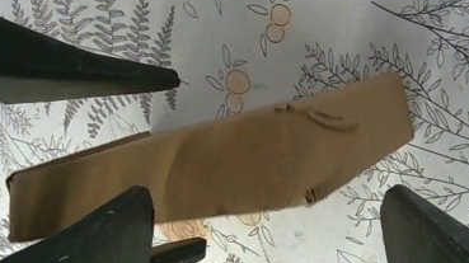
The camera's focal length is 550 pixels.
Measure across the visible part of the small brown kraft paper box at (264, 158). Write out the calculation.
Actual span ≈ 14.5 cm
Edges: (10, 220), (410, 124)
Apparent span = sqrt((410 - 10)^2 + (220 - 124)^2) = 411 px
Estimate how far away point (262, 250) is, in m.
0.26
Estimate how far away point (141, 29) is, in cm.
27.2
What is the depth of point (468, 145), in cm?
19.8
